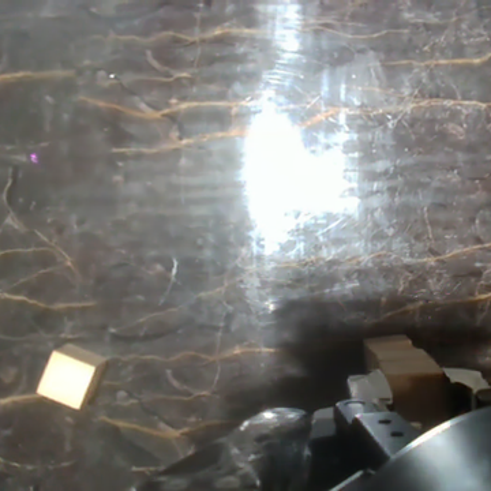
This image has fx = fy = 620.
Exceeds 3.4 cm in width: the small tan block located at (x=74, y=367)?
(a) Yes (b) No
(b) No

